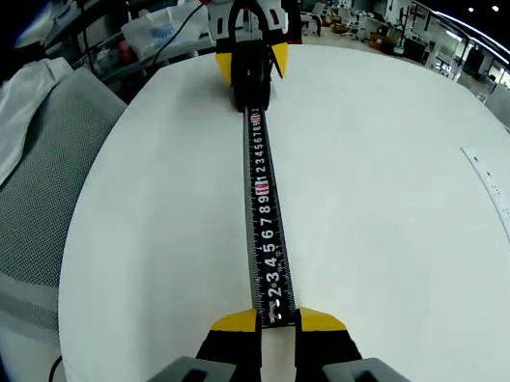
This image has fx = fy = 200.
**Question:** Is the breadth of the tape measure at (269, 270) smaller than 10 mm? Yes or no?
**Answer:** no

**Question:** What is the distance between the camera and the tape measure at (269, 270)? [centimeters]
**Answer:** 12.9

